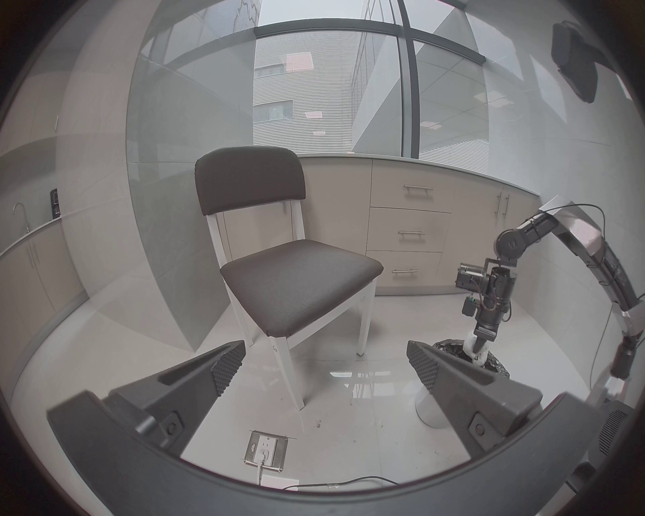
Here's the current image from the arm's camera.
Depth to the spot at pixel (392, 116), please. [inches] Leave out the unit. 40.6
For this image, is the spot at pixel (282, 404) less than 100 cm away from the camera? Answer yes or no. yes
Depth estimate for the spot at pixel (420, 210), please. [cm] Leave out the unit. 78.2
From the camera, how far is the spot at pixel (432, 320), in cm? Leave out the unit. 84.7
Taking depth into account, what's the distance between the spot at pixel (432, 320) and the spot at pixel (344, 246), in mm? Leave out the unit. 651
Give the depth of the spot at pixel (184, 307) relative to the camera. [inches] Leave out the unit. 24.0
